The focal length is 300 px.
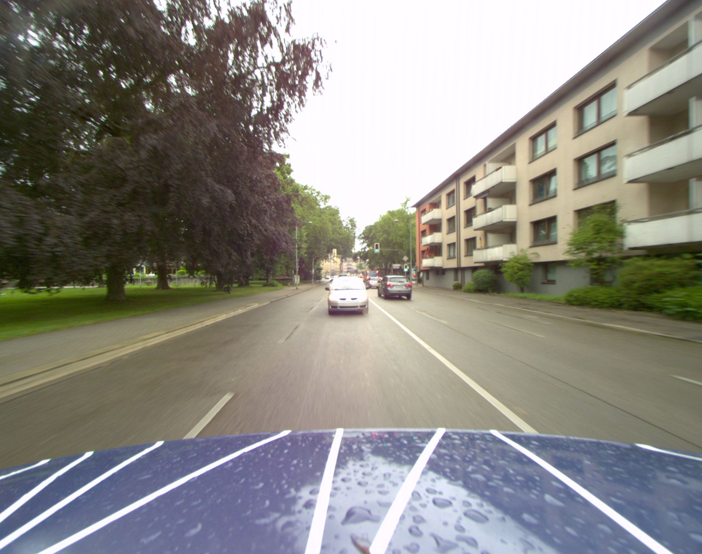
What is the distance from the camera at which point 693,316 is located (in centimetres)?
988

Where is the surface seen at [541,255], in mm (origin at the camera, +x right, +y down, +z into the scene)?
(11815, -1343, 19129)

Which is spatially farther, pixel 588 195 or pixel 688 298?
pixel 588 195

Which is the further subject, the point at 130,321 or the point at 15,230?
the point at 130,321

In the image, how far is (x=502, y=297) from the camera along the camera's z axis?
68.5ft

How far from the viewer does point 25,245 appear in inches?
353

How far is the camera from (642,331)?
9.00m

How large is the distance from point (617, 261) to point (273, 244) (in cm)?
1913

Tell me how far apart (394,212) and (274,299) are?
44.0 m

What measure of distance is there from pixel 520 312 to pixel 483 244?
13.7 metres

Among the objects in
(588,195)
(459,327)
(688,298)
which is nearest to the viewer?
(459,327)

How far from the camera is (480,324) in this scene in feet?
33.3

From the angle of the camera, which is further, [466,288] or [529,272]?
[466,288]

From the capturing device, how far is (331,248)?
207ft

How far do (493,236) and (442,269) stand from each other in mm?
12841

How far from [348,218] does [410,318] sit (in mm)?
62576

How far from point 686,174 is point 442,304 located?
1071 centimetres

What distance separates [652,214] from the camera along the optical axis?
1289 cm

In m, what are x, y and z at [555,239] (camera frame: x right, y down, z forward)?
(12.10, -2.19, 18.26)

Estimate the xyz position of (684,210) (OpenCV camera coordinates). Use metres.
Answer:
(13.37, -2.66, 12.55)

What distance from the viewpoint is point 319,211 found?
218 ft

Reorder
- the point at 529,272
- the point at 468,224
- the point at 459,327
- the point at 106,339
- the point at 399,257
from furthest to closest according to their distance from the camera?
1. the point at 399,257
2. the point at 468,224
3. the point at 529,272
4. the point at 459,327
5. the point at 106,339

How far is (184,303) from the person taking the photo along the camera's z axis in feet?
54.0
